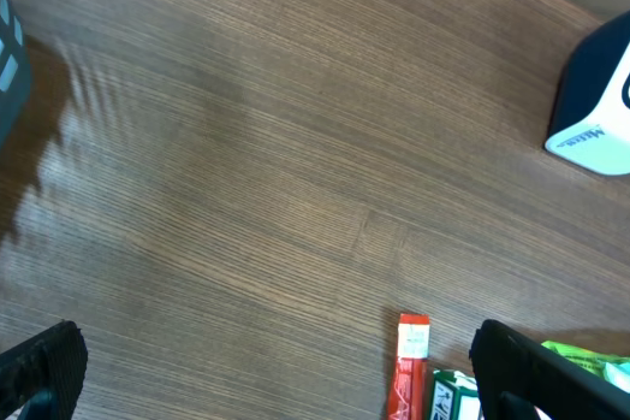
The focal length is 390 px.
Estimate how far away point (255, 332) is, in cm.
29.1
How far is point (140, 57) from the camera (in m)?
0.302
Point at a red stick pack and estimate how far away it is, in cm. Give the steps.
Location: (406, 390)
Opposite edges: (395, 366), (424, 369)
Size in the image = √((424 - 395)² + (369 - 366)²) = 29 px
Physical size ≈ 2.4 cm
Distance = focal length × physical size / size in the image = 390 × 2.4 / 29 = 32.3 cm
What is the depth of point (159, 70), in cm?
30.3
